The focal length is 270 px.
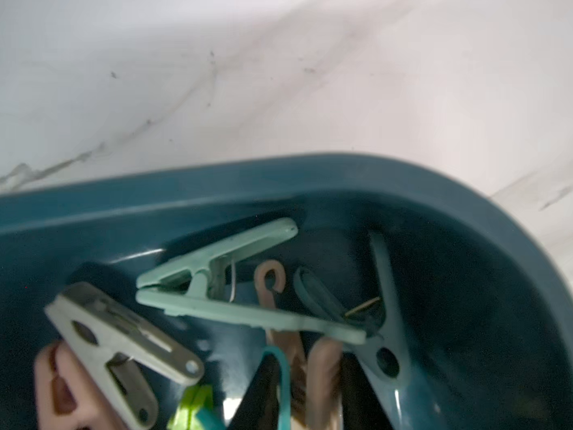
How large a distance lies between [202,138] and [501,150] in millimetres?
118

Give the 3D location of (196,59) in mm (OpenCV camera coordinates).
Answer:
(-32, -53, 103)

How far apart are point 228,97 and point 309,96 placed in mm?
30

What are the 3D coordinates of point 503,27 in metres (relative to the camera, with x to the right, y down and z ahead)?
(0.085, -0.068, 0.100)

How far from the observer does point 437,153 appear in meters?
0.104

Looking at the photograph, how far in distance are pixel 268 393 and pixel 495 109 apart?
0.126m

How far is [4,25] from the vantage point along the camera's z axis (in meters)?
0.103

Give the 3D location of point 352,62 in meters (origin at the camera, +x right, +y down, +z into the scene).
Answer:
(0.025, -0.054, 0.102)

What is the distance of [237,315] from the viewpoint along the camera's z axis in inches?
3.65

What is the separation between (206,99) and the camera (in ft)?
0.340

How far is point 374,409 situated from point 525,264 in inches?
1.91

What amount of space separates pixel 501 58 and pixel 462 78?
0.018 meters

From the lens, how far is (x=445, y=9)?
3.93 inches

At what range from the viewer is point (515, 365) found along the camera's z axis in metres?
0.057

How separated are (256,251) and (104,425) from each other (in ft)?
0.245

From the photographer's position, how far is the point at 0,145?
10.7cm

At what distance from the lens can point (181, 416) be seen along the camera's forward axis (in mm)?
102

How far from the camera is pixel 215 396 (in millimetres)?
111
